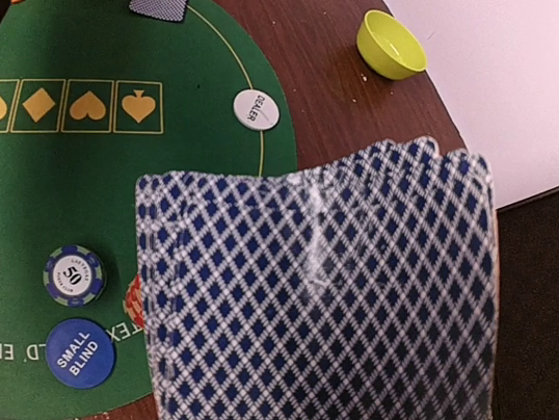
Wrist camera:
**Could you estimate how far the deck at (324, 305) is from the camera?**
6.1 centimetres.

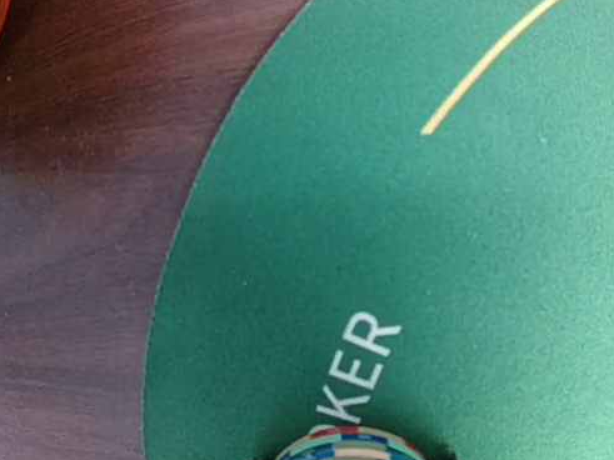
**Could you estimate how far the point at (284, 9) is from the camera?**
8.4 centimetres.

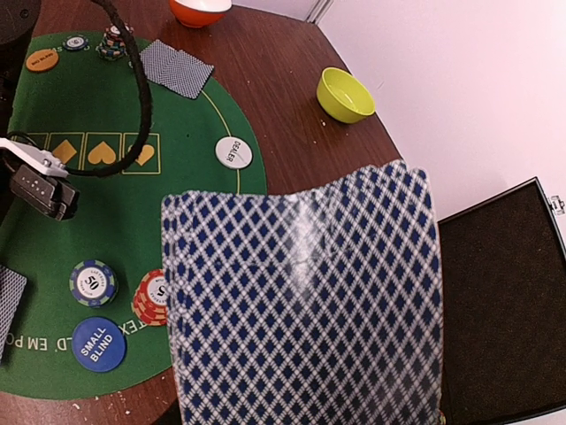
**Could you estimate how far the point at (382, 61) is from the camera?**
58.1 centimetres.

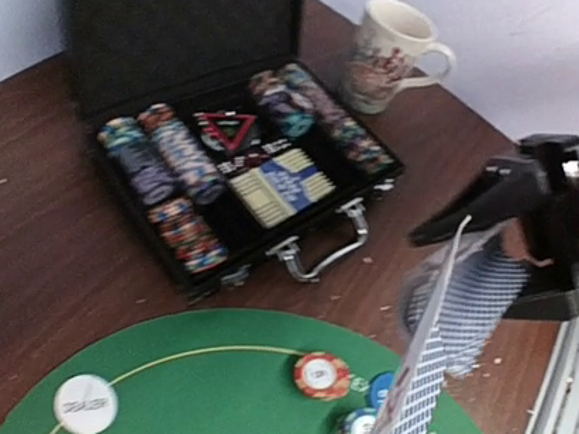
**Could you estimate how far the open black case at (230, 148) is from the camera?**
49.2 centimetres.

